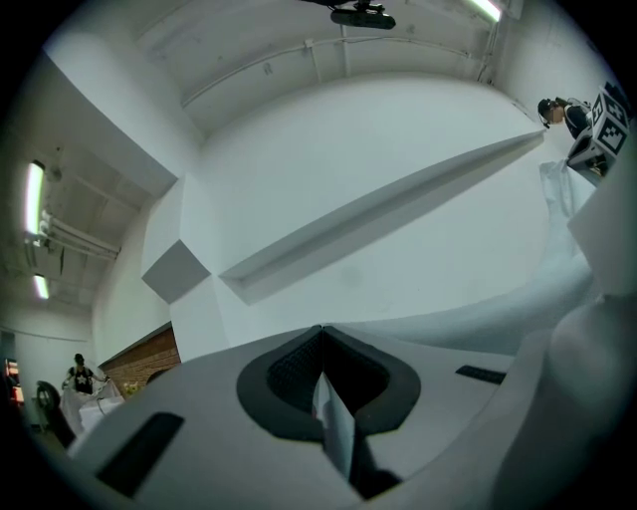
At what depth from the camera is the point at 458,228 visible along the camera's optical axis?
59.0cm

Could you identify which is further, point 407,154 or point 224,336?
point 407,154

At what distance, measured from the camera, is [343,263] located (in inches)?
25.77

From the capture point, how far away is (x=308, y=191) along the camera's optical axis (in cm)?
61.4

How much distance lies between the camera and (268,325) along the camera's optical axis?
63.6cm

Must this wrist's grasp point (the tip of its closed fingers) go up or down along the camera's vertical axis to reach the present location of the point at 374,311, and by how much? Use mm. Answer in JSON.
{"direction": "down", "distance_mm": 183}

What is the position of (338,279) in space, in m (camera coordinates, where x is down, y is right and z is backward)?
(0.110, 0.085, -0.639)

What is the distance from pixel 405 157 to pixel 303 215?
1.838 ft

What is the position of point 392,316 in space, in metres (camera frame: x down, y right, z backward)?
(0.256, 0.302, -0.556)

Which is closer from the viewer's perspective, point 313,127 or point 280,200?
point 280,200

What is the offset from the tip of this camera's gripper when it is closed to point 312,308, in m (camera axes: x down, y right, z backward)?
(0.181, -0.039, -0.515)

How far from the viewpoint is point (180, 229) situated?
18.74 inches

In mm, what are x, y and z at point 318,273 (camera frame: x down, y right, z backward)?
(87, -5, -663)

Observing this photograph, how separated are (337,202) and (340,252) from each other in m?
0.221

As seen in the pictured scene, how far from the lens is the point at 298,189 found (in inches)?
24.73

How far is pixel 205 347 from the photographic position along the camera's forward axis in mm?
470

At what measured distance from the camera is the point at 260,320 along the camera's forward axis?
64.9cm

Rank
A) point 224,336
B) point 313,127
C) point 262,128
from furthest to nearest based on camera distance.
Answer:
point 262,128, point 313,127, point 224,336

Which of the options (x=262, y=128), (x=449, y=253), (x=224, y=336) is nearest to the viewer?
(x=224, y=336)

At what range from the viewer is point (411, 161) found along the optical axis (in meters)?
0.568

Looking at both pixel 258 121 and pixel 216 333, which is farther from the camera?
pixel 258 121

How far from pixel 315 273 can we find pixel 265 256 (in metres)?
0.234

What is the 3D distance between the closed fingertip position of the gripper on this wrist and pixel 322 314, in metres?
0.540

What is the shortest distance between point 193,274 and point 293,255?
0.459 meters

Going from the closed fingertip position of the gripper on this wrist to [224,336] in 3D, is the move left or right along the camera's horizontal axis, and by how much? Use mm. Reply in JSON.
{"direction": "left", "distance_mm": 367}

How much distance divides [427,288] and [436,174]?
2.030ft

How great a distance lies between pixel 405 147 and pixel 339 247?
0.613 meters
